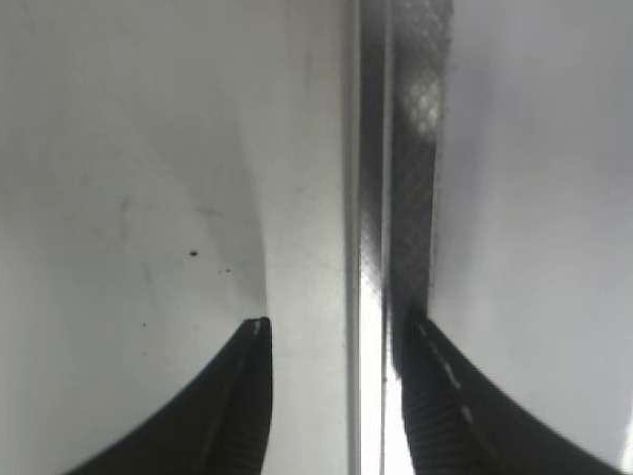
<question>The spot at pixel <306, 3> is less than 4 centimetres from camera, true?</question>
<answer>no</answer>
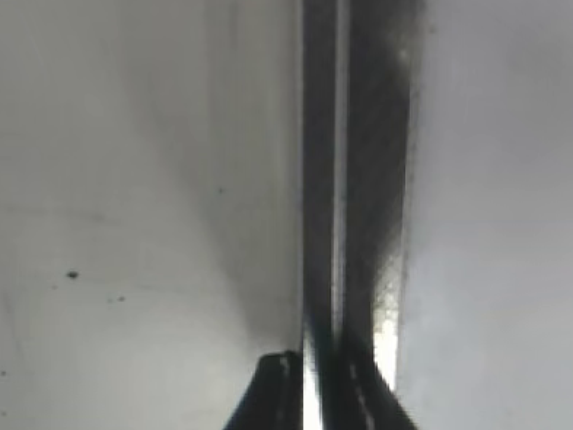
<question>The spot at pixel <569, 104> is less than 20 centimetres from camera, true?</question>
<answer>yes</answer>
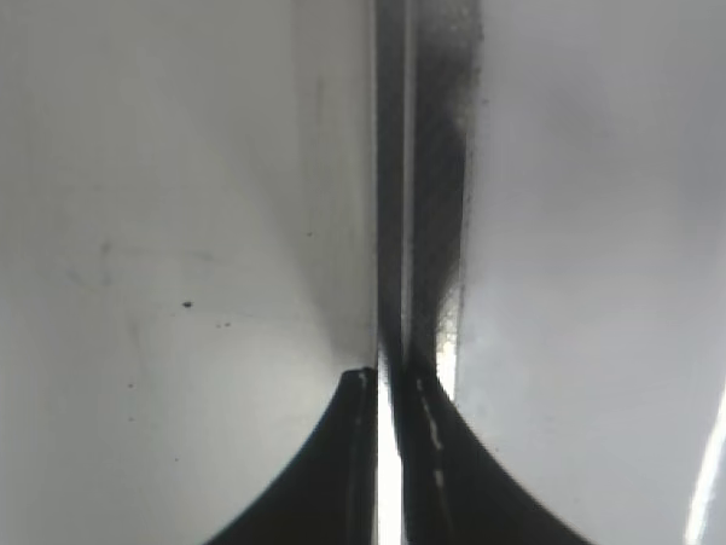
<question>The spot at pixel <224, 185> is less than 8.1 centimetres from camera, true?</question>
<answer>no</answer>
